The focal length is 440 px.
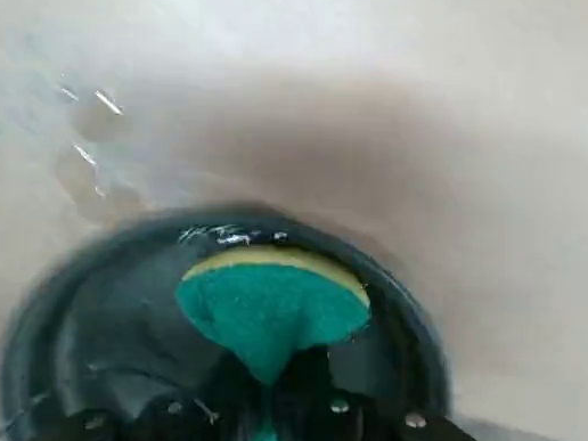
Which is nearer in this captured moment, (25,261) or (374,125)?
(374,125)

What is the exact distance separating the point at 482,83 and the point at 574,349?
115 mm

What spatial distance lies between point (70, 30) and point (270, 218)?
92 mm

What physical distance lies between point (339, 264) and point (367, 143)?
0.144 feet

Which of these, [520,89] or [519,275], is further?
[519,275]

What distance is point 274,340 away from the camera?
129 millimetres

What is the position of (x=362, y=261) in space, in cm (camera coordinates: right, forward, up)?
(2.4, 15.3, -1.4)

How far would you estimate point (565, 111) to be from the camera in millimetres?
148

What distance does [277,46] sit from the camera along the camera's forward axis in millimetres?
145

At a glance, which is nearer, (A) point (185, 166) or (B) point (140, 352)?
(A) point (185, 166)

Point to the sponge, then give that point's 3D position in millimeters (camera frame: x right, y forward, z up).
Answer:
(271, 311), at (-6, 130, -27)

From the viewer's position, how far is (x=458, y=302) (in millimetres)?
172

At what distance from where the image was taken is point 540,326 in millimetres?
173

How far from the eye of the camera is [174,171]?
6.28 inches

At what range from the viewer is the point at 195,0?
142mm

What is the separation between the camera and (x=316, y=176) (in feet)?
0.519

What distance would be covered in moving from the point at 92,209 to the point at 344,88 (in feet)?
0.334

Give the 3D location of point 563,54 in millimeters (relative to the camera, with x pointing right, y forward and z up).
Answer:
(89, 143, 55)
